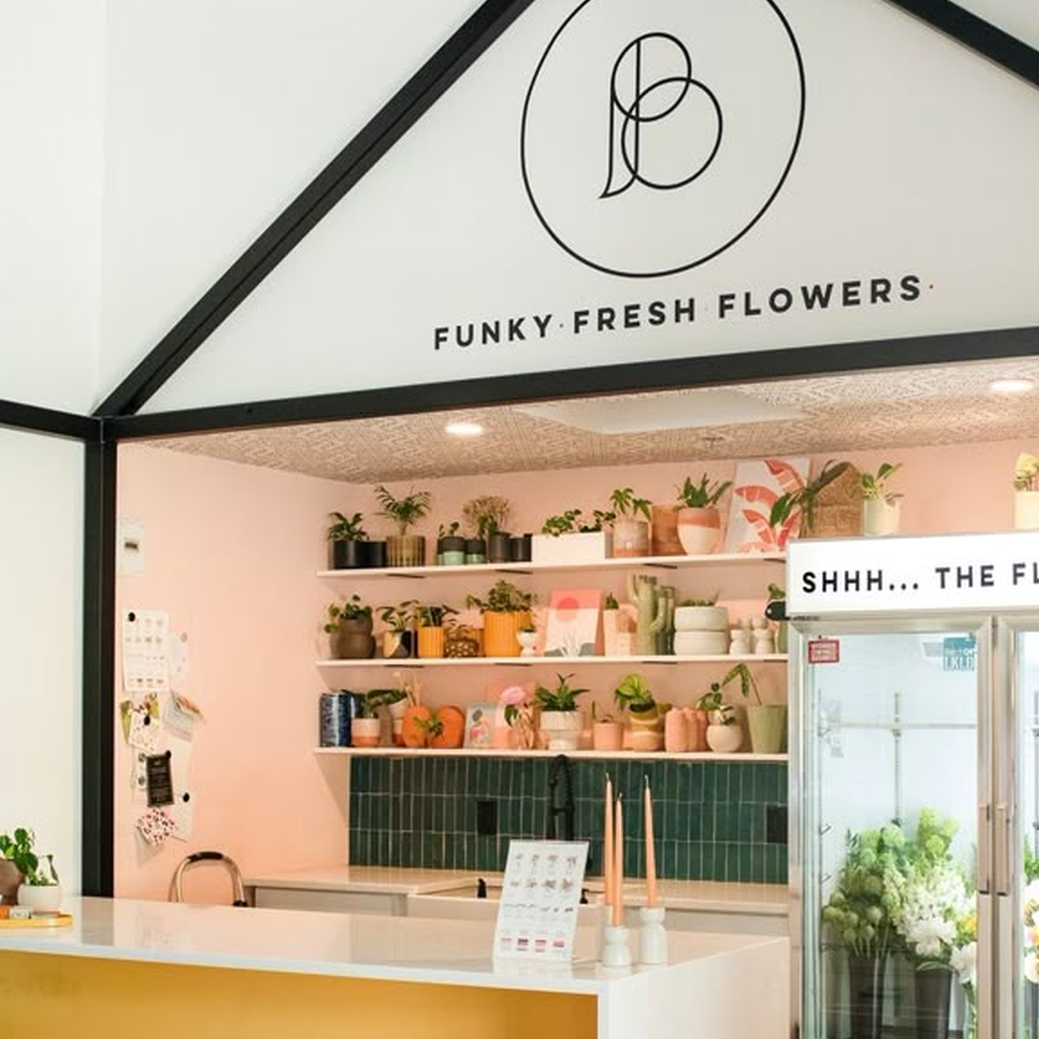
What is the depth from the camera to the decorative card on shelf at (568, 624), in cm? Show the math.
Opposite edges: (572, 589), (572, 659)
Physical size parallel to the image plane ≈ 31.0 cm
Size in pixels = 659 − 589 = 70 px
Focal length ≈ 1800 px
Depth = focal length × physical size ÷ size in pixels = 1800 × 31.0 ÷ 70 = 797.1 cm
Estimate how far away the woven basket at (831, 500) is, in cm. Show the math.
Opposite edges: (844, 463), (843, 537)
Physical size parallel to the image plane ≈ 30.2 cm
Size in pixels = √((844 − 843)² + (537 − 463)²) = 74 px
Depth = focal length × physical size ÷ size in pixels = 1800 × 30.2 ÷ 74 = 734.6 cm
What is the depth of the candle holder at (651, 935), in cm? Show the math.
Opposite edges: (653, 907), (653, 965)
Physical size parallel to the image plane ≈ 15.4 cm
Size in pixels = 965 − 907 = 58 px
Depth = focal length × physical size ÷ size in pixels = 1800 × 15.4 ÷ 58 = 477.9 cm
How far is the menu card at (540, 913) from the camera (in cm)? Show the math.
Opposite edges: (549, 840), (530, 967)
Physical size parallel to the image plane ≈ 34.7 cm
Size in pixels = √((549 − 530)² + (967 − 840)²) = 128 px
Depth = focal length × physical size ÷ size in pixels = 1800 × 34.7 ÷ 128 = 488.0 cm
